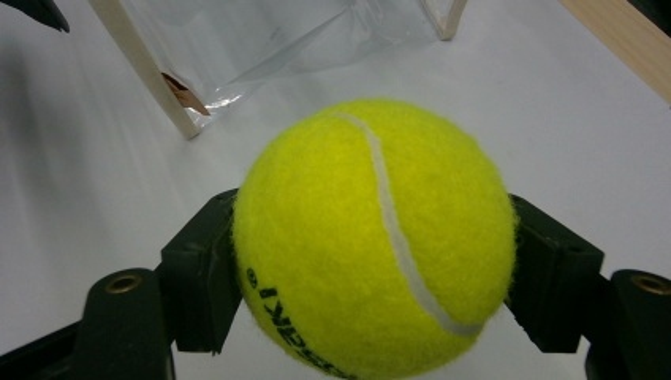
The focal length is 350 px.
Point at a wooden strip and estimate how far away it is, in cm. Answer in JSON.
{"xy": [611, 18], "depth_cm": 33.3}
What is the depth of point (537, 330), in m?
0.075
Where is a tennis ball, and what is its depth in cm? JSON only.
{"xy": [374, 224], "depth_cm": 5.7}
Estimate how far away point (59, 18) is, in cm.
16.3
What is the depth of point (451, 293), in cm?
5.9
